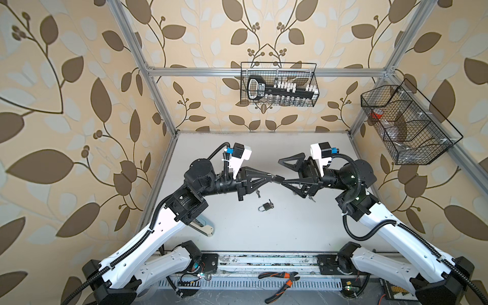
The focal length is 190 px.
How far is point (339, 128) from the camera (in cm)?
124.4
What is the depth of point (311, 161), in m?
0.55
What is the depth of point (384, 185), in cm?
98.1
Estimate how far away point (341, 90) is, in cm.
103.1
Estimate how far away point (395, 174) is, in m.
0.90
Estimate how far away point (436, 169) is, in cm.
70.4
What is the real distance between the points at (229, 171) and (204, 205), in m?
0.11
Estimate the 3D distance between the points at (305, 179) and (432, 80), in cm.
69.6
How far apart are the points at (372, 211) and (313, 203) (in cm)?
45.2
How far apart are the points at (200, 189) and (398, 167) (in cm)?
91.9
